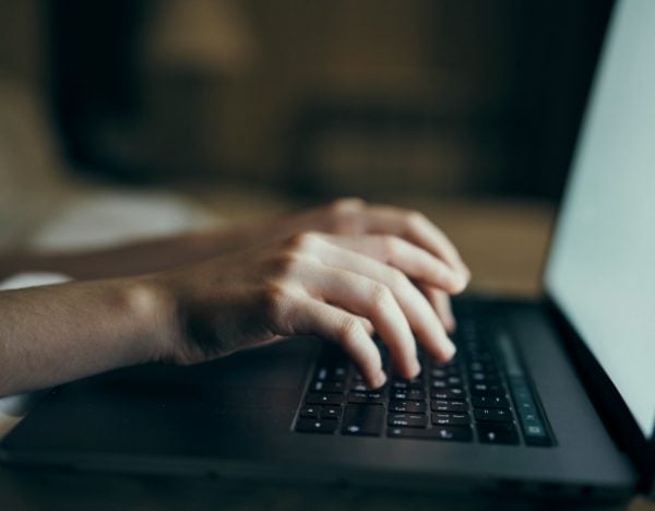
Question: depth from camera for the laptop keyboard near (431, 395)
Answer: 47.5 centimeters.

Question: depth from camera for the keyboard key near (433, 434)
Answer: 43.4 centimeters.

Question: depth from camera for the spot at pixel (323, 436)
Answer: 42.9 centimeters.

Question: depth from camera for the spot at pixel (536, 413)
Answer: 46.4 centimeters.

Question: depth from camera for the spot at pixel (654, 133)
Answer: 48.8 centimeters.

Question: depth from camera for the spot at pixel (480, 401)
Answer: 47.1 centimeters.

